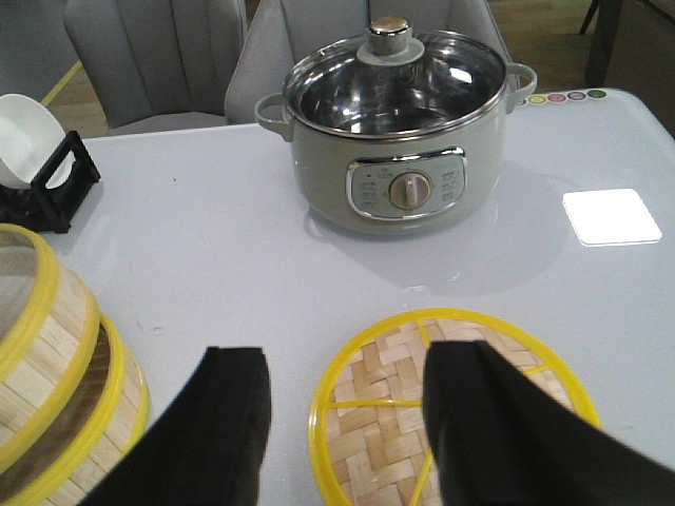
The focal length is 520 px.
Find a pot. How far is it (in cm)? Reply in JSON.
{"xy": [406, 137], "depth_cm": 48.2}
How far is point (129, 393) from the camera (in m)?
0.425
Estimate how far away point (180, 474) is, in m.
0.071
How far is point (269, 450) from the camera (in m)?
0.425
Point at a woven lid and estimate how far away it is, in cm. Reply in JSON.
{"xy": [388, 438], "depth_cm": 38.5}
